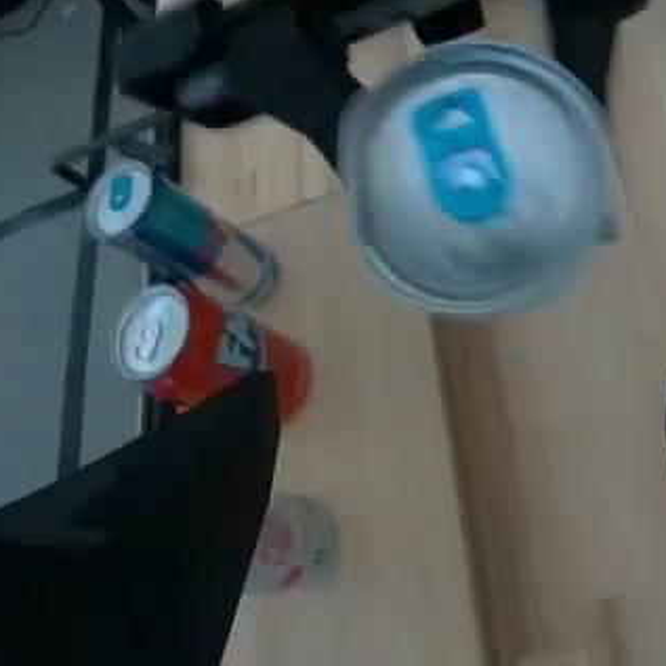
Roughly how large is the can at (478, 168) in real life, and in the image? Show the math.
True span ≈ 5.1 cm
Endpoints: (452, 45), (508, 310)
Apparent span = sqrt((508 - 452)^2 + (310 - 45)^2) = 271 px
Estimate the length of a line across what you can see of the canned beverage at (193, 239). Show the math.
True span ≈ 13.9 cm
Endpoints: (95, 186), (274, 284)
Apparent span = sqrt((274 - 95)^2 + (284 - 186)^2) = 204 px
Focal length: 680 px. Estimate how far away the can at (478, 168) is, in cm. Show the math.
Depth = focal length * true span / apparent span = 680 * 5.1 / 271 = 12.8 cm
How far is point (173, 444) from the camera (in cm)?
7.6
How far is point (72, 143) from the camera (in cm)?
235.4
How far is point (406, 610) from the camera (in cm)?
38.8
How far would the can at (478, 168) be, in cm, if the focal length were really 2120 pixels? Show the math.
Depth = focal length * true span / apparent span = 2120 * 5.1 / 271 = 39.9 cm
